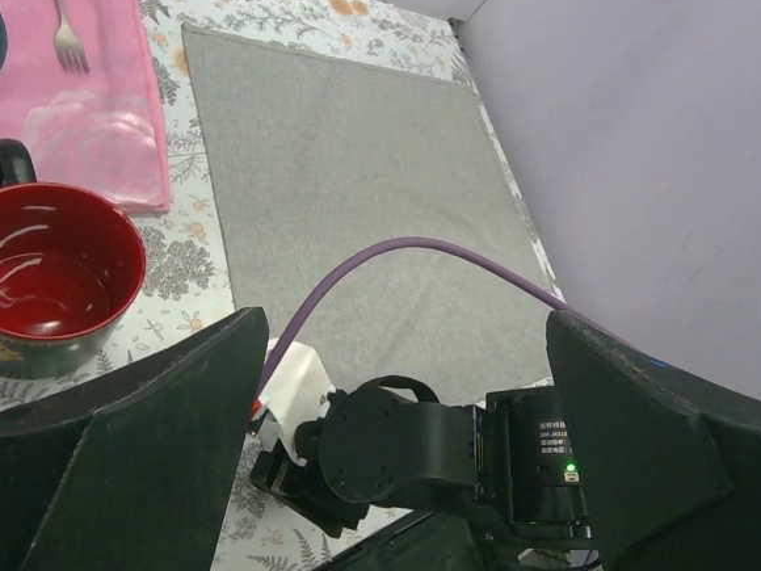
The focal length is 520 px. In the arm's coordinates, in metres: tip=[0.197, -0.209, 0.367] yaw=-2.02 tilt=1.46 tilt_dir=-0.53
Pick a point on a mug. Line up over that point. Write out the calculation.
Mug: pixel (71, 250)
Spot straight below the gripper: (119, 472)
Error right in the picture ≈ -0.083 m
Error up in the picture ≈ 0.145 m
Picture right, in the arm's axes = (cos(yaw), sin(yaw)) = (cos(-2.02), sin(-2.02)) = (-0.434, -0.901)
Picture up, in the arm's axes = (-sin(yaw), cos(yaw)) = (0.901, -0.434)
Move = error right × picture right + error up × picture up = -0.083 × (-0.434, -0.901) + 0.145 × (0.901, -0.434) = (0.167, 0.012) m
Target = tip + move = (0.197, -0.209) + (0.167, 0.012) = (0.364, -0.197) m
Distance to move = √(0.167² + 0.012²) = 0.167 m
Lined up before the move (within 0.02 m)? 0.167 ≥ 0.02, so no
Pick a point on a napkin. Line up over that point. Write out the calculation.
Napkin: pixel (92, 130)
Spot straight below the gripper: (119, 472)
Error right in the picture ≈ -0.105 m
Error up in the picture ≈ 0.273 m
Picture right, in the arm's axes = (cos(yaw), sin(yaw)) = (cos(-2.02), sin(-2.02)) = (-0.434, -0.901)
Picture up, in the arm's axes = (-sin(yaw), cos(yaw)) = (0.901, -0.434)
Move = error right × picture right + error up × picture up = -0.105 × (-0.434, -0.901) + 0.273 × (0.901, -0.434) = (0.292, -0.024) m
Target = tip + move = (0.197, -0.209) + (0.292, -0.024) = (0.489, -0.233) m
Distance to move = √(0.292² + (-0.024)²) = 0.293 m
Lined up before the move (within 0.02 m)? 0.293 ≥ 0.02, so no
